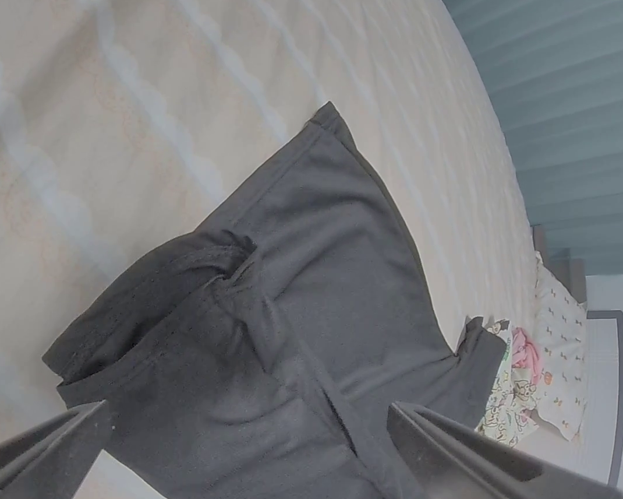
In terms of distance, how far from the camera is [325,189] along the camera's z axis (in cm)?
23.9

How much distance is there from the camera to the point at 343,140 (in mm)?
259

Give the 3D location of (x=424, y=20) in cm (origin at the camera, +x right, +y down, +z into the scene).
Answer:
(27.3, -50.5, 58.4)

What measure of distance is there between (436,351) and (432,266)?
107 mm

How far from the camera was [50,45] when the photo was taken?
0.104m

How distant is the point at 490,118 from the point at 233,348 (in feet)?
3.580

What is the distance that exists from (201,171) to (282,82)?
114 millimetres

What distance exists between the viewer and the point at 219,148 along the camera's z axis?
182 mm

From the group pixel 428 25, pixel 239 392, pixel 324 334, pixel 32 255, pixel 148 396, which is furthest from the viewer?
pixel 428 25

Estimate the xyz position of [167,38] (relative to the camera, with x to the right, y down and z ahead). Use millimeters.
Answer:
(-87, -141, 160)

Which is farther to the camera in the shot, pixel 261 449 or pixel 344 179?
pixel 344 179

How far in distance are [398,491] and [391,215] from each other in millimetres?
310

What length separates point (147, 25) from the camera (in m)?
0.150

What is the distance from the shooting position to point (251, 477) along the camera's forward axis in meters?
0.162

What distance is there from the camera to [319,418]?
211 millimetres

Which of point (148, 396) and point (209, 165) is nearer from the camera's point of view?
point (148, 396)

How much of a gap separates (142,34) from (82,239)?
0.444ft

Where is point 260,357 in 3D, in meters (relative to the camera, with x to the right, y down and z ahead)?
(-0.030, 0.067, 0.178)

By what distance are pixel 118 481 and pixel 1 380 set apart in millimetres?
81

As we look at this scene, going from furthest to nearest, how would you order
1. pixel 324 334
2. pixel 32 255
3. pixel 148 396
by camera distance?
pixel 324 334, pixel 148 396, pixel 32 255

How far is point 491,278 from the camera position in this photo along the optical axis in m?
0.612

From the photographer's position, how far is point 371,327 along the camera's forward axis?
0.868 feet
